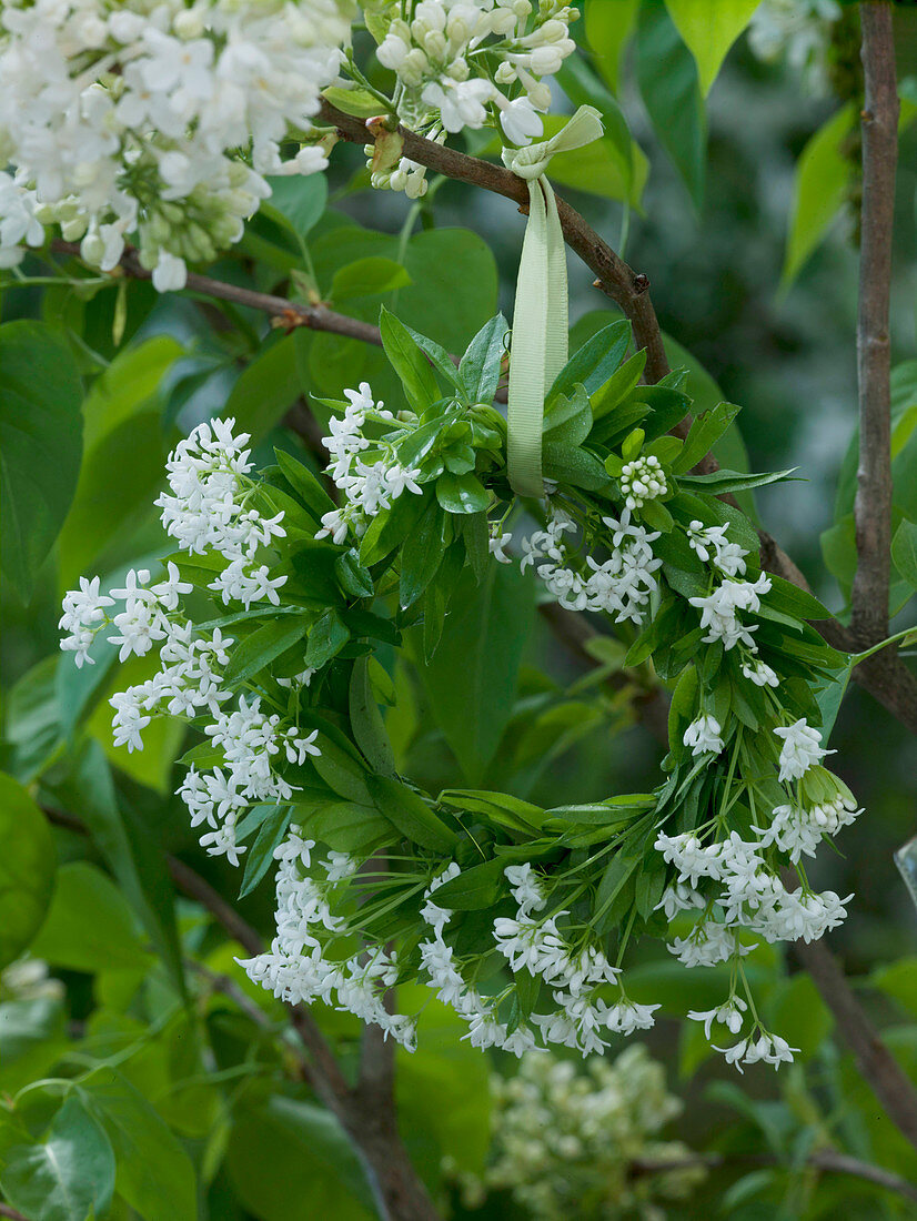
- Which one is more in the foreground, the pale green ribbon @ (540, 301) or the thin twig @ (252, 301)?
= pale green ribbon
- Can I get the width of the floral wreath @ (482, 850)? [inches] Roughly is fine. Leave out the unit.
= 5
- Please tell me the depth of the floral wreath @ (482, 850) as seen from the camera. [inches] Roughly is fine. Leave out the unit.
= 11
